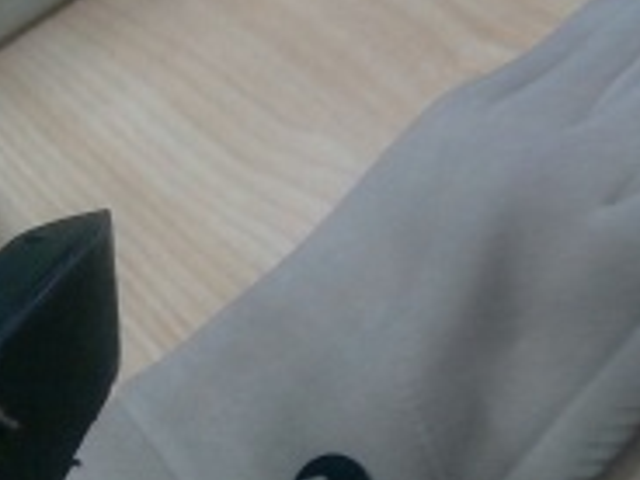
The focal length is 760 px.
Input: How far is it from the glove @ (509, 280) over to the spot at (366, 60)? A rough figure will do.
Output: 11 centimeters
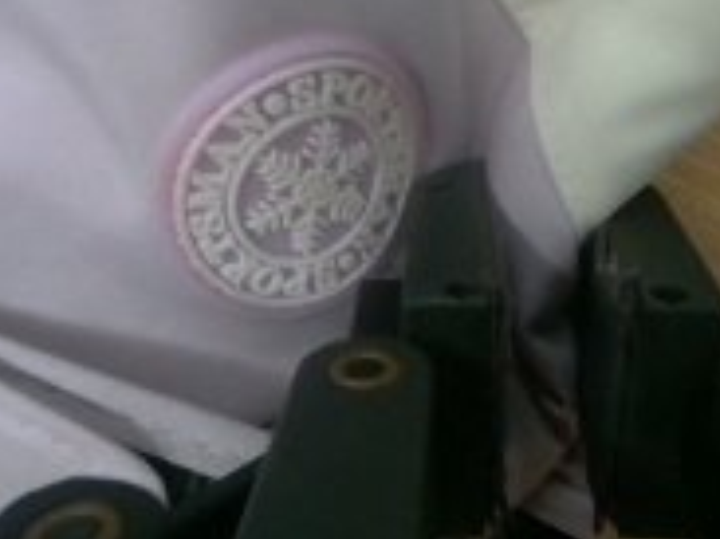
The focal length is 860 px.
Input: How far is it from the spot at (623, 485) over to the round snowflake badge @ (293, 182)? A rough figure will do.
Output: 4 centimeters
